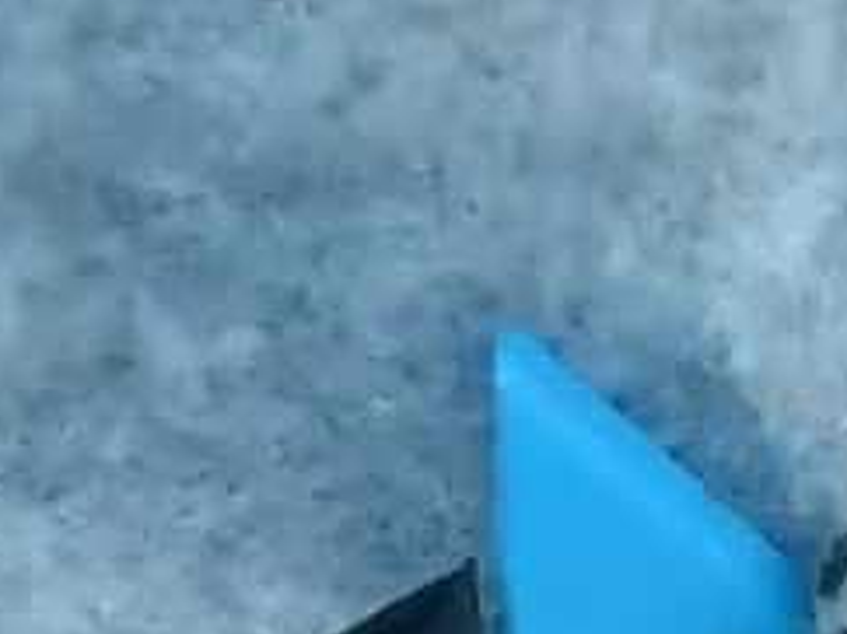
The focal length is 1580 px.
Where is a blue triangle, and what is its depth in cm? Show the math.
Location: (656, 614)
Edges: (504, 595), (804, 581)
Size in the image = √((804 − 504)² + (595 − 581)²) = 300 px
Physical size ≈ 2.3 cm
Depth = focal length × physical size ÷ size in the image = 1580 × 2.3 ÷ 300 = 12.1 cm
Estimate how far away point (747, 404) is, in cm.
12.0
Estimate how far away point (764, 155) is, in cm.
11.0
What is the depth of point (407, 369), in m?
0.12
